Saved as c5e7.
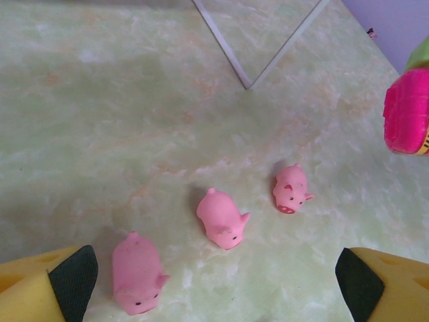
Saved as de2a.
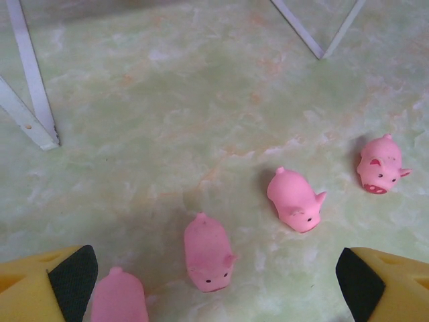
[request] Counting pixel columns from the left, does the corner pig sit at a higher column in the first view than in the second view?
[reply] Yes.
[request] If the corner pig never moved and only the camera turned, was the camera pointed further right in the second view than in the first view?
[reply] Yes.
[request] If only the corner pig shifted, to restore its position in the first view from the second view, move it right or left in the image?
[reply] Right.
